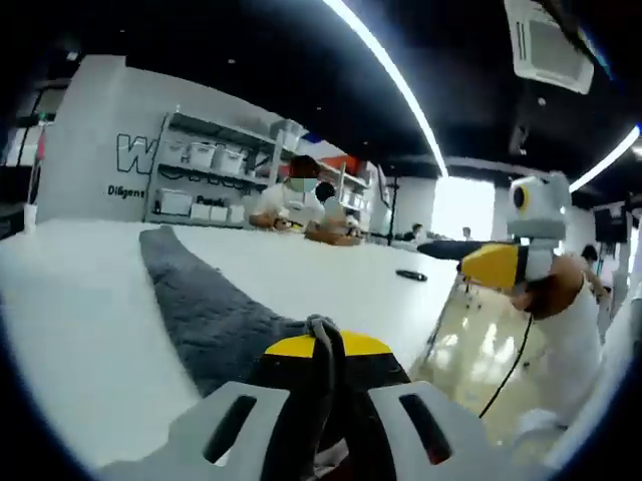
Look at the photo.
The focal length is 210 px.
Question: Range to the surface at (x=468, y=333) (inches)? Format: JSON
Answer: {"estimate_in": 75.4}

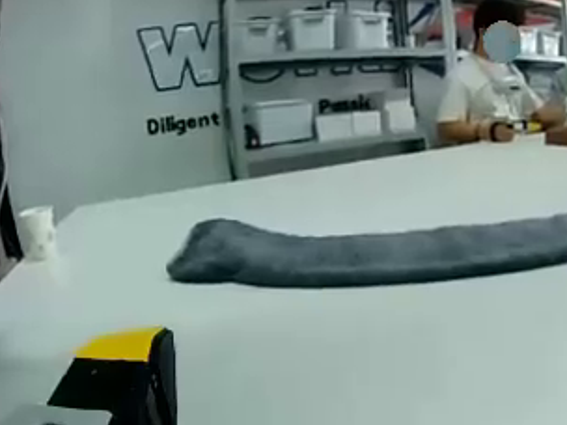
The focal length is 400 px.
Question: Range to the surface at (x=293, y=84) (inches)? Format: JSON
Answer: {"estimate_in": 111.7}

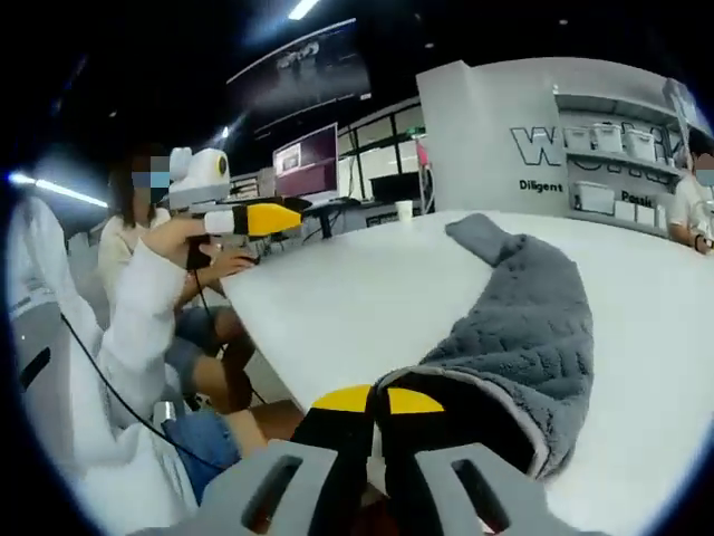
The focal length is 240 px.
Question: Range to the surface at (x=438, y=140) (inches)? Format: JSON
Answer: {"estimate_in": 102.1}

